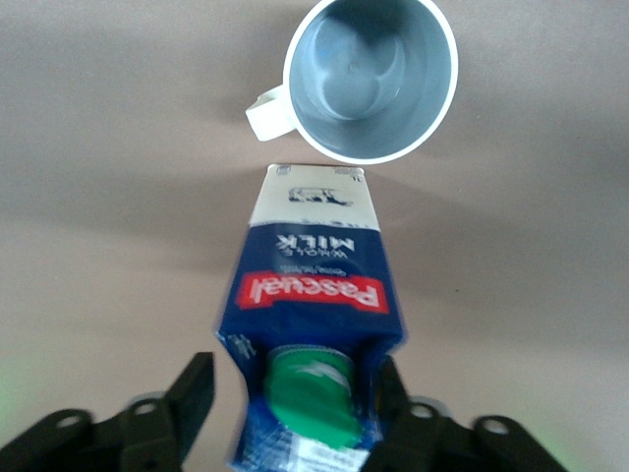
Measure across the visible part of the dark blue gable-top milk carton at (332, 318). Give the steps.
Physical span ≈ 6.4 cm
Edges: (222, 318), (400, 318)
Span in pixels = 400 - 222 = 178 px
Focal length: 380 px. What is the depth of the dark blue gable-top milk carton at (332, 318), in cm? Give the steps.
Distance = focal length × physical span / span in pixels = 380 × 6.4 / 178 = 13.7 cm
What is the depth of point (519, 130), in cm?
28.5
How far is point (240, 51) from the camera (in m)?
0.259
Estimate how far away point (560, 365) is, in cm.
40.0
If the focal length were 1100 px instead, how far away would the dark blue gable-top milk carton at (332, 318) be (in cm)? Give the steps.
Distance = focal length × physical span / span in pixels = 1100 × 6.4 / 178 = 39.6 cm
